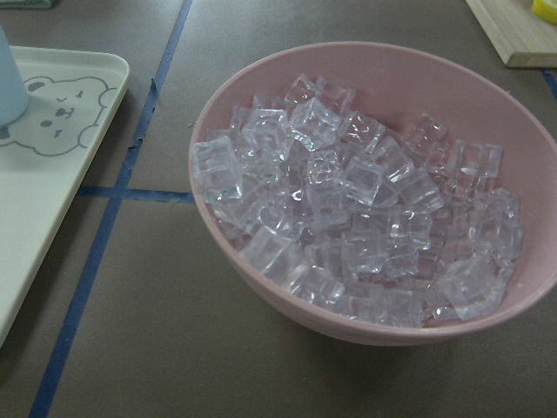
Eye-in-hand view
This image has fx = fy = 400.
(1) Determine whether the spot at 102,30 is located at a distance greater than 1000 millimetres from the camera.
Solution: no
(2) distance from camera to the spot at 157,100?
Solution: 376 millimetres
(3) From this vantage point, how far off is the spot at 325,274?
Solution: 199 millimetres
(4) How do the spot at 332,161 and the spot at 437,296 compare, which is closer to the camera?
Solution: the spot at 437,296
(5) How far does the camera sit from the spot at 352,63?
Solution: 281 millimetres
